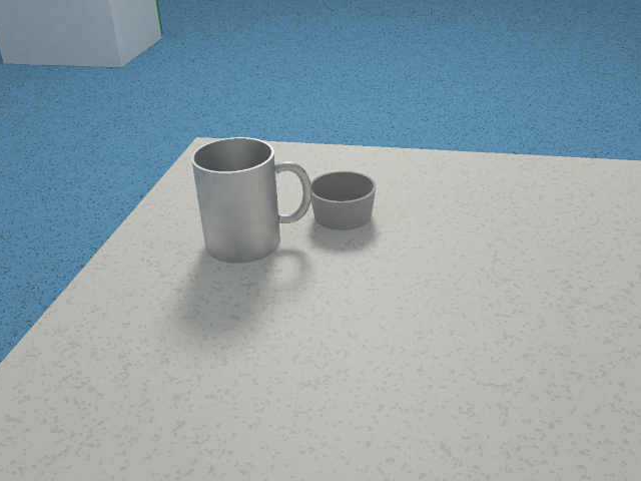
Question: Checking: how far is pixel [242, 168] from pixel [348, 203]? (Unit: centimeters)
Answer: 12.3

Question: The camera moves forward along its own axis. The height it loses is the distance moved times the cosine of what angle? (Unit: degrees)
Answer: 58

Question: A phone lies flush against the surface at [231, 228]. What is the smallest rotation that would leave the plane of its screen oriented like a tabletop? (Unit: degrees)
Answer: 89

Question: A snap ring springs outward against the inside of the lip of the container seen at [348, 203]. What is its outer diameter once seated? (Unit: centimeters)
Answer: 7.1

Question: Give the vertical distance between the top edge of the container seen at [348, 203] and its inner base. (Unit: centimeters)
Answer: 3.3

